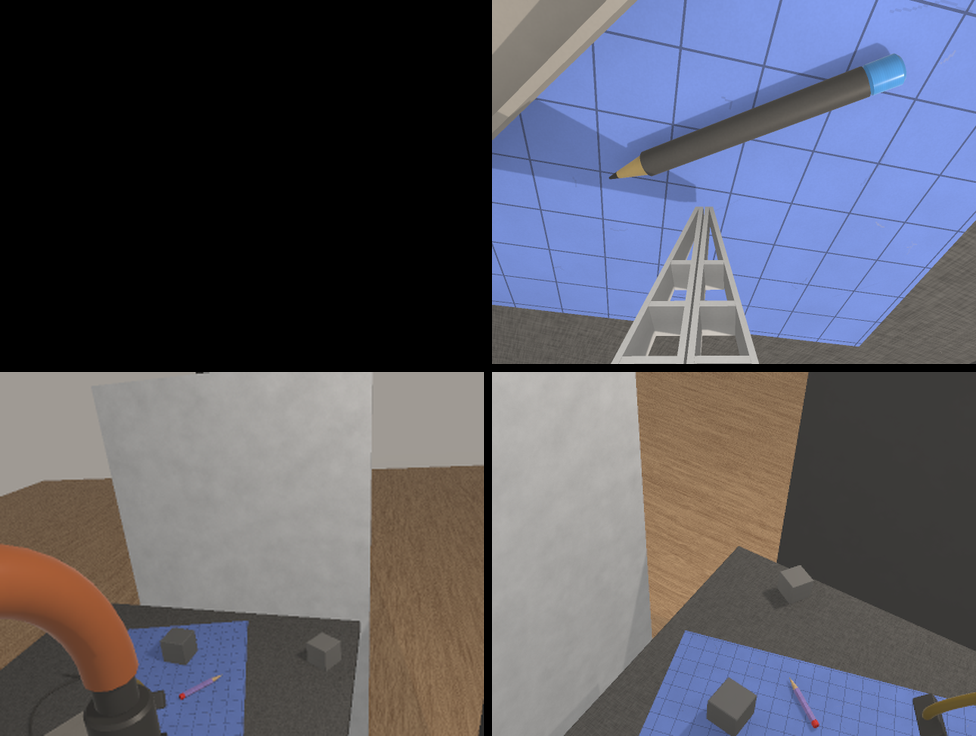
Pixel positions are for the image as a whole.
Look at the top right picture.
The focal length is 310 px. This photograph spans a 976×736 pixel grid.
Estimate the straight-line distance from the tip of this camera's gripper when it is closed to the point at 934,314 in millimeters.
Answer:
156

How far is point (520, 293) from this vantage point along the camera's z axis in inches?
6.75

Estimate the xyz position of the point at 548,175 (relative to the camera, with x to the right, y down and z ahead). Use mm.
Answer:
(-73, -3, 124)

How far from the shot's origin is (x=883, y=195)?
0.129 metres

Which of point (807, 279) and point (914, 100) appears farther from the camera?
point (807, 279)

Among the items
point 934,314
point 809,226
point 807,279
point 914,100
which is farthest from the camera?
point 934,314

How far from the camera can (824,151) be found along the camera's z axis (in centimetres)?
11.6

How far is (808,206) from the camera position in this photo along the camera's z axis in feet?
0.435

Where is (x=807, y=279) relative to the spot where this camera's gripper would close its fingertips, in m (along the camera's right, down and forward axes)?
(0.050, 0.037, 0.040)

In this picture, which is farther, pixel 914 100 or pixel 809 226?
pixel 809 226

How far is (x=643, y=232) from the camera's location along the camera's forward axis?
142mm

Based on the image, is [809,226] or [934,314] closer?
[809,226]

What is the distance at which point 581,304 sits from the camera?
6.99 inches

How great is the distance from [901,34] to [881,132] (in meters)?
0.032

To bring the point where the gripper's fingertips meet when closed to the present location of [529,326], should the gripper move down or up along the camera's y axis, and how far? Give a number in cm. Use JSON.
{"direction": "down", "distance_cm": 7.6}

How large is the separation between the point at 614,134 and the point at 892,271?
0.476 ft

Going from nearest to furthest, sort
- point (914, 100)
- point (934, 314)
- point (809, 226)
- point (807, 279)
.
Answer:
1. point (914, 100)
2. point (809, 226)
3. point (807, 279)
4. point (934, 314)

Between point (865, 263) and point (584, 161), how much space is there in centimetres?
13.6

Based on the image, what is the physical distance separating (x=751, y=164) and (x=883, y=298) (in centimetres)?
11.5

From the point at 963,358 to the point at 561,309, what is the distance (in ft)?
0.868

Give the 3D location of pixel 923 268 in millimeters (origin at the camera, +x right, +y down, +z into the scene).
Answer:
(95, 43, 156)

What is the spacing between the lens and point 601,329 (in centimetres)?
19.6

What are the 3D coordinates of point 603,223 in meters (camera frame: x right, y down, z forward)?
(-0.058, 0.018, 0.139)

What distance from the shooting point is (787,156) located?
0.386 ft

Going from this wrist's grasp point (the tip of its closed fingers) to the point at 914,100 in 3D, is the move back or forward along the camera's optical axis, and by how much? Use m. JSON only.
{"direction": "back", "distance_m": 0.018}

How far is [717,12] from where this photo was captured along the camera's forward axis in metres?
0.089

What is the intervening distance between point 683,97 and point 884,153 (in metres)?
0.076
